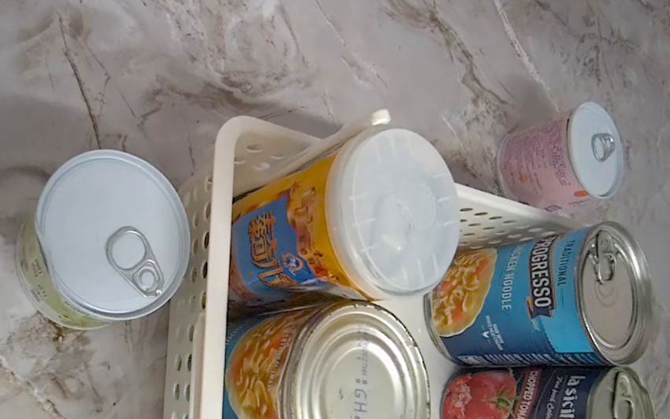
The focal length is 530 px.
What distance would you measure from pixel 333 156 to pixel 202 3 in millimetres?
193

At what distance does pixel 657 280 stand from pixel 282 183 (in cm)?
57.4

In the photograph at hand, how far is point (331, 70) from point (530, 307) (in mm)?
207

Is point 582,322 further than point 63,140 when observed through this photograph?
Yes

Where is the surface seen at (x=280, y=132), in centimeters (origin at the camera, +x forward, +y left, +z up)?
(27.5, 3.0, 3.5)

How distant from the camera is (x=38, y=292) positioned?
231 millimetres

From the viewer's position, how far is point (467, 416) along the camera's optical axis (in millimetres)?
409

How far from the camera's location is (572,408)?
1.188 feet

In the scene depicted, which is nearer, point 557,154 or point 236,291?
point 236,291

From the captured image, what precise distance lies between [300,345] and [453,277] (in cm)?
22.9

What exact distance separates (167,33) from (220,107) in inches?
2.12

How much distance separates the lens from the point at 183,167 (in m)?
0.328

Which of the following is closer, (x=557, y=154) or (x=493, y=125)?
(x=557, y=154)

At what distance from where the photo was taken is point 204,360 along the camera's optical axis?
0.220 meters

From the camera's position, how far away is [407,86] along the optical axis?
48.1cm

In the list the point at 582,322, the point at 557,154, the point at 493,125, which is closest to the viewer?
the point at 582,322

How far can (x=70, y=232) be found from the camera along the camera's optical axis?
21.5 cm

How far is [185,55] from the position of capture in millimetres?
346

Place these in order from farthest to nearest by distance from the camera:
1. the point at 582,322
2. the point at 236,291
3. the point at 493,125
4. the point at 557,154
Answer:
the point at 493,125
the point at 557,154
the point at 582,322
the point at 236,291

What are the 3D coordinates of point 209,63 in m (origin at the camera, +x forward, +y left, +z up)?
(0.358, 0.085, 0.089)

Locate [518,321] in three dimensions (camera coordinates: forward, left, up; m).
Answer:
(0.386, -0.114, -0.072)

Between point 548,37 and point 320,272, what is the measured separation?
0.487 m

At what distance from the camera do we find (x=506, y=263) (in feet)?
1.323
